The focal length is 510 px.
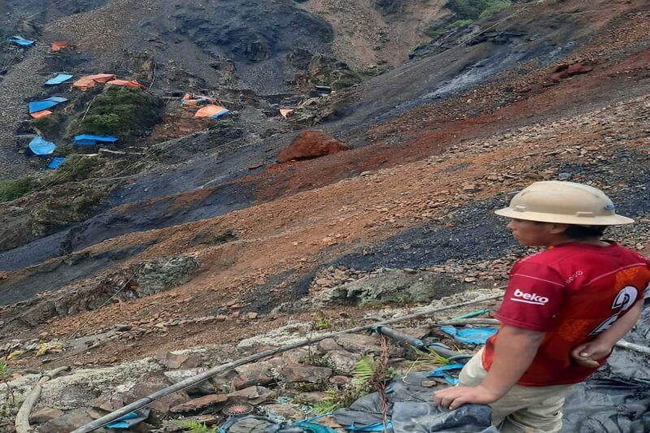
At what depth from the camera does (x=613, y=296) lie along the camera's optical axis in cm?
163

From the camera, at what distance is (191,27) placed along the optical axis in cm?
3981

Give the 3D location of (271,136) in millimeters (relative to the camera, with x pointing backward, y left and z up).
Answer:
(-18672, 1941, 2933)

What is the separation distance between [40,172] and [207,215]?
48.9 feet

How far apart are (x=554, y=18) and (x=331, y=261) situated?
1701cm

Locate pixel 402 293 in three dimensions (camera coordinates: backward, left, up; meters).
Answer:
(-5.36, -0.81, -0.81)

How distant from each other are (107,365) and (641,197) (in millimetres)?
6319

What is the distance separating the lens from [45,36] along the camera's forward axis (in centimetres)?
3838

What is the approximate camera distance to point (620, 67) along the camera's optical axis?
40.8 ft

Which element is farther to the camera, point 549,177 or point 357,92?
point 357,92

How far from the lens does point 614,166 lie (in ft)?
22.6

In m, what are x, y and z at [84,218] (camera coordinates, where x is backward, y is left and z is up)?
(-14.87, 6.99, -0.07)

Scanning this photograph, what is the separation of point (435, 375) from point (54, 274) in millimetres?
10511

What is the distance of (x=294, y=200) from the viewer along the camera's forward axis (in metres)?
10.0

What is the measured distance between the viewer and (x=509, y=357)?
1647 mm

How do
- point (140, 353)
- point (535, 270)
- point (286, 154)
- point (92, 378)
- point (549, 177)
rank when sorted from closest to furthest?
point (535, 270), point (92, 378), point (140, 353), point (549, 177), point (286, 154)

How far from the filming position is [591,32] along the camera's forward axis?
1669 cm

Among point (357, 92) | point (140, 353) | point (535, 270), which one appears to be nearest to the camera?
point (535, 270)

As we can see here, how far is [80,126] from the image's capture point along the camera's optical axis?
77.7ft

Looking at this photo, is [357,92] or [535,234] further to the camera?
[357,92]

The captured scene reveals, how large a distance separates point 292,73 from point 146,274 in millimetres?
29471

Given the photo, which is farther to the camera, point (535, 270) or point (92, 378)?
point (92, 378)

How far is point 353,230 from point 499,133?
466 centimetres
